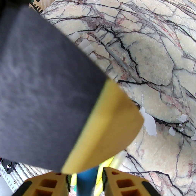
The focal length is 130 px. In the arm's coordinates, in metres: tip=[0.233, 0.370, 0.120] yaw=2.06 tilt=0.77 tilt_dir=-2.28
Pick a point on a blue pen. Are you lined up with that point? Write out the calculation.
Blue pen: at (86, 184)
Going straight down, the gripper lands at: (90, 163)
Error right in the picture ≈ 0.001 m
Error up in the picture ≈ -0.015 m
Picture right, in the arm's axes = (cos(yaw), sin(yaw)) = (cos(2.06), sin(2.06)) = (-0.470, 0.883)
Picture up, in the arm's axes = (-sin(yaw), cos(yaw)) = (-0.883, -0.470)
Move = error right × picture right + error up × picture up = 0.001 × (-0.470, 0.883) + (-0.015) × (-0.883, -0.470) = (0.013, 0.008) m
Goal = tip + move = (0.233, 0.370) + (0.013, 0.008) = (0.246, 0.378) m
Length of the move = √(0.013² + 0.008²) = 0.015 m
Lined up (within 0.02 m)? 0.015 < 0.02, so yes
